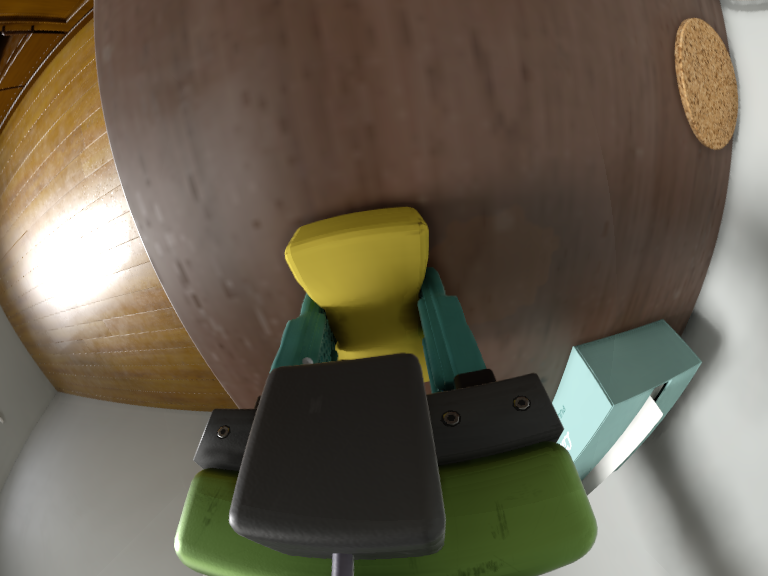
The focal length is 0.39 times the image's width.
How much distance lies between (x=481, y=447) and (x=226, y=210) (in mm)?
147

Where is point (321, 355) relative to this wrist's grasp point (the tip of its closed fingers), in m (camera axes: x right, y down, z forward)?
(-0.022, 0.024, -0.035)

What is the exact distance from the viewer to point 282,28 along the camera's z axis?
0.291 ft

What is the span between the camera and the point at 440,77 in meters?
0.104

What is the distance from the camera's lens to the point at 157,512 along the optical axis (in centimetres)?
91.1

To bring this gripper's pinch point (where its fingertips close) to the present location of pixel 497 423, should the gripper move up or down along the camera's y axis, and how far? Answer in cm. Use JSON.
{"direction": "down", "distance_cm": 2.6}

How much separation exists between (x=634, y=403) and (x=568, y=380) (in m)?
0.061

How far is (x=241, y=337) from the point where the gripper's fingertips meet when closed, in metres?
0.094

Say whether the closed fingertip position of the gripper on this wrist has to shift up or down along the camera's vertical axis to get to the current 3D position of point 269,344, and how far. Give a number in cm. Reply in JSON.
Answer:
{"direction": "down", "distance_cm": 3.1}

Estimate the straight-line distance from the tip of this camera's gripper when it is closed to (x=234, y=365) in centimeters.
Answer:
11.9

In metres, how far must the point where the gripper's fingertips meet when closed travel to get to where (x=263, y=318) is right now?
0.070

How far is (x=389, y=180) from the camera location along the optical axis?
129 mm

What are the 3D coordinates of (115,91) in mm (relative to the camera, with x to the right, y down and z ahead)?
(-149, -109, 88)

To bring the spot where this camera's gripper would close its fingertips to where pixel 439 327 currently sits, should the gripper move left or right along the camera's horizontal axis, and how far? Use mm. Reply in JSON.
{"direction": "right", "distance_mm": 25}

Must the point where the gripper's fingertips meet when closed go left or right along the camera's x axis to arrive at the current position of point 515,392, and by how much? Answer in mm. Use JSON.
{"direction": "right", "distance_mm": 38}

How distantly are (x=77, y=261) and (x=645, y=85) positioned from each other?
6.499 ft

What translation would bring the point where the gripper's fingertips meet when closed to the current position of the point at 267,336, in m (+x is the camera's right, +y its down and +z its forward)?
(-0.069, 0.025, 0.017)

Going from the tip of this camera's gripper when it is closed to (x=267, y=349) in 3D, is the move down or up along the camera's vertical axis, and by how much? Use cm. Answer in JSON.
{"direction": "down", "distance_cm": 3.5}

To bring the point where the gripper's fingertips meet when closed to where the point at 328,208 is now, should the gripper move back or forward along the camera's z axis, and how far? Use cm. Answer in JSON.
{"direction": "back", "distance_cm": 2.3}

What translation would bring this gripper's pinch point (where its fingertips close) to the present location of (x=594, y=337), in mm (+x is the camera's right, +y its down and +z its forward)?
(168, 33, 29)
